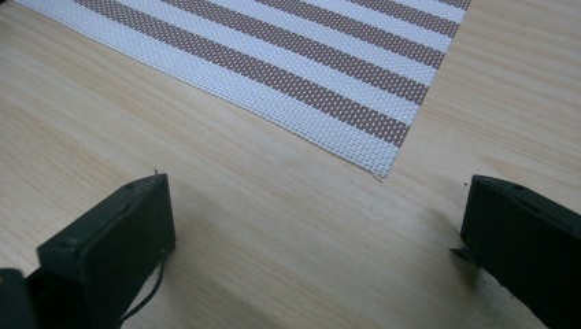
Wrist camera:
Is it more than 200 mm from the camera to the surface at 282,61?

no

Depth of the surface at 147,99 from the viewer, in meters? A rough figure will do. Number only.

0.12

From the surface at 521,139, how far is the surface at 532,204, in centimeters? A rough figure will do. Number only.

6

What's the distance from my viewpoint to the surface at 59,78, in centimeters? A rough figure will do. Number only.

13

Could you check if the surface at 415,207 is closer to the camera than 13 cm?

yes

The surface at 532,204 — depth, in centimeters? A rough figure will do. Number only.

6

